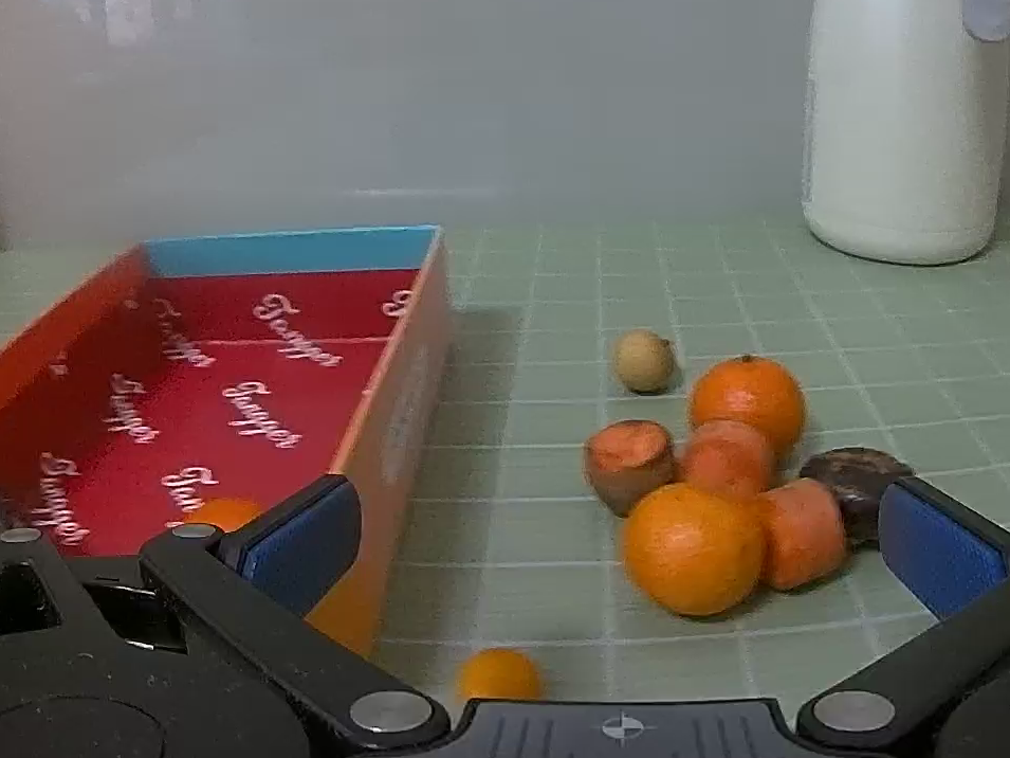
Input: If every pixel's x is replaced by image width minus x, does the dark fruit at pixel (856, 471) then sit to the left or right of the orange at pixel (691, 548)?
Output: left
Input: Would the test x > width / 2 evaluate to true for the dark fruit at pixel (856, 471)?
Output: yes
